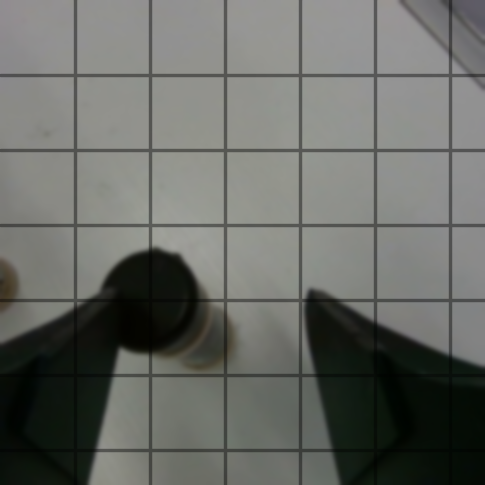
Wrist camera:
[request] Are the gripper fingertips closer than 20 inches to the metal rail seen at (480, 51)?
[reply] Yes
